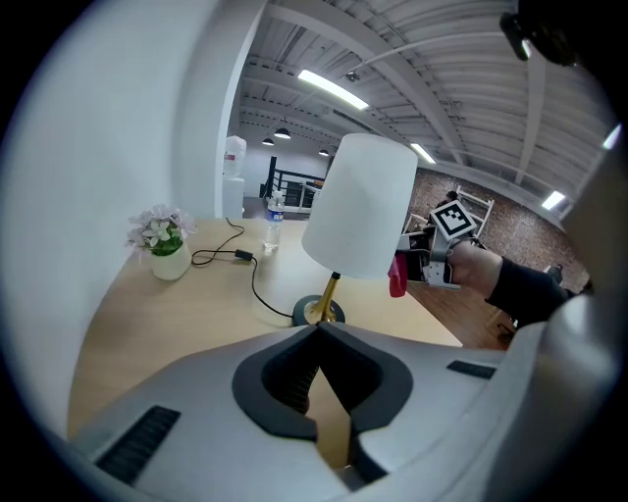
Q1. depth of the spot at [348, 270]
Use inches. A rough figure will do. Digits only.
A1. 7

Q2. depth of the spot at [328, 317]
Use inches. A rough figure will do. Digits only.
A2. 13

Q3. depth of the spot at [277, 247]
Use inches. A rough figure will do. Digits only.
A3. 25

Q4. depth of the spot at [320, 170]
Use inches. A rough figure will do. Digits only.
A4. 217

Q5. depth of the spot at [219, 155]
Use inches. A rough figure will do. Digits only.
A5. 35

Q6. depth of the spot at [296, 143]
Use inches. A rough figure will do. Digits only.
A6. 198

